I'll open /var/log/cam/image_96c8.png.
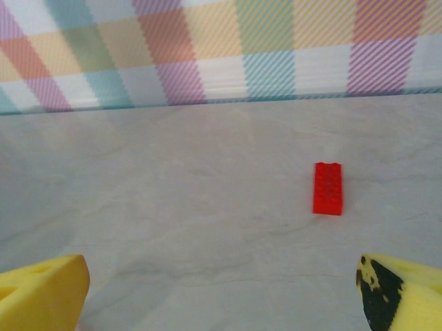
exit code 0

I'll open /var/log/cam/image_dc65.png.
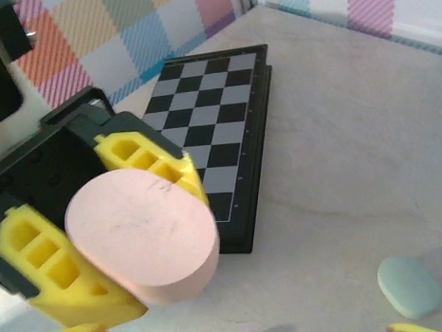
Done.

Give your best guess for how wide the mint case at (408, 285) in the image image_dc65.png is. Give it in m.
0.058 m.

